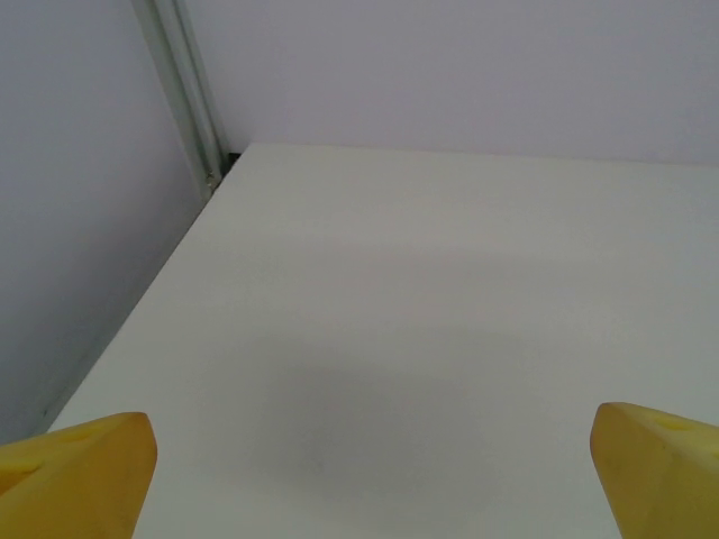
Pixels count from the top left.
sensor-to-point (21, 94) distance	29 cm
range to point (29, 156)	30 cm
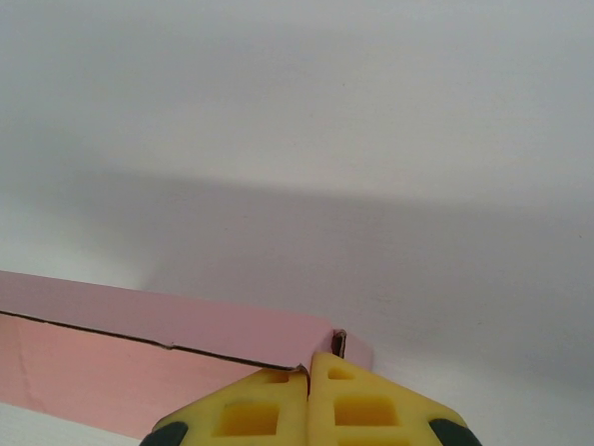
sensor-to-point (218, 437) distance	6 cm
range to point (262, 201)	25 cm
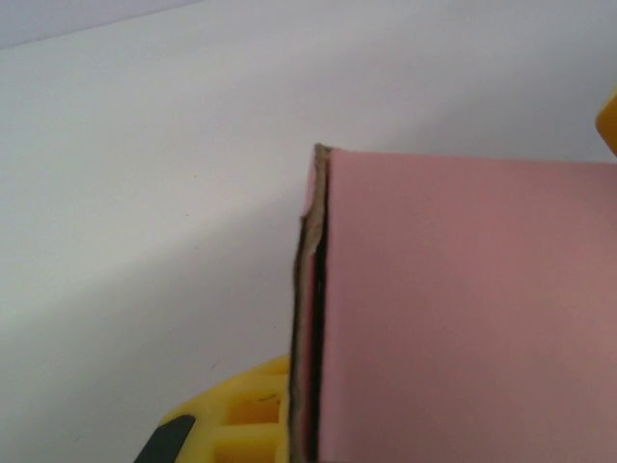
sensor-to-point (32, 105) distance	27 cm
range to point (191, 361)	14 cm
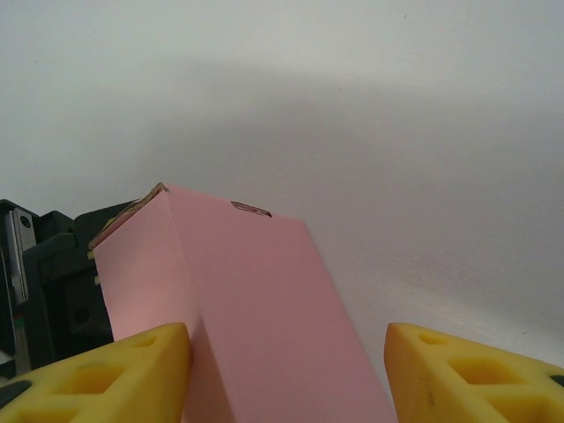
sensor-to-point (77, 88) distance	33 cm
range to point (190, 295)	10 cm
